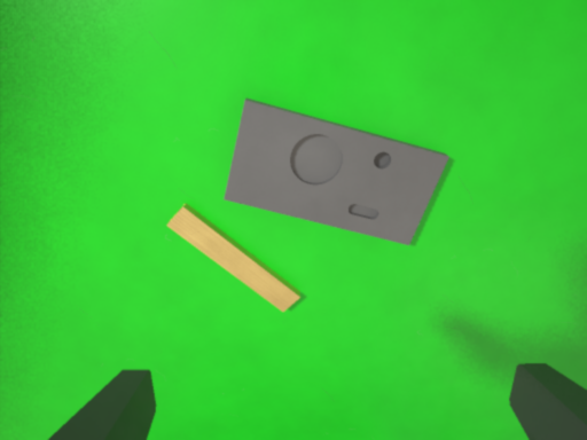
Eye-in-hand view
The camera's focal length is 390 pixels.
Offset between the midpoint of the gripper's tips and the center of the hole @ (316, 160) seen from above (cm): 0.8 centimetres
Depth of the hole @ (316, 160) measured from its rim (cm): 0.4 centimetres
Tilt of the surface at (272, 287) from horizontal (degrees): 0°
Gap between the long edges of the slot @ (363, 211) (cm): 0.7 centimetres
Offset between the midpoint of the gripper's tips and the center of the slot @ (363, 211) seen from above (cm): 4.4 centimetres
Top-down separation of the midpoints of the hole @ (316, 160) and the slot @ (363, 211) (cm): 4.6 centimetres
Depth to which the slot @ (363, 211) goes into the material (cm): 0.4 centimetres
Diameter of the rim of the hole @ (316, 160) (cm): 3.1 centimetres
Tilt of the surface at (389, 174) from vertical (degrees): 89°
